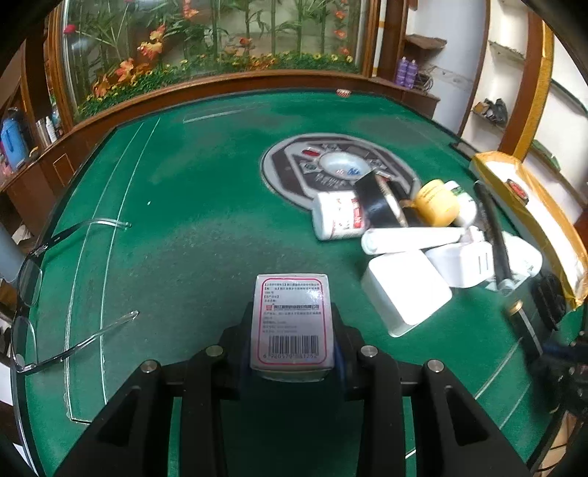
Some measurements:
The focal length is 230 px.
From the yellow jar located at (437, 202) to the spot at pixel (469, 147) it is 39.2 cm.
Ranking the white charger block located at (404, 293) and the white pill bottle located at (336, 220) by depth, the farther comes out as the white pill bottle.
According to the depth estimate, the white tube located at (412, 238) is 13.2 cm from the camera.
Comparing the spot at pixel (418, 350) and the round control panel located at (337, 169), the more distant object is the round control panel located at (337, 169).
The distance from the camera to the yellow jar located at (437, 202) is 16.4 cm.
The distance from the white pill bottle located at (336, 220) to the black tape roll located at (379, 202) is 3.1 cm.
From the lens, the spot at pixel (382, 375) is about 6.2 cm away.
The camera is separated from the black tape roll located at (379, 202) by 13.6 cm.
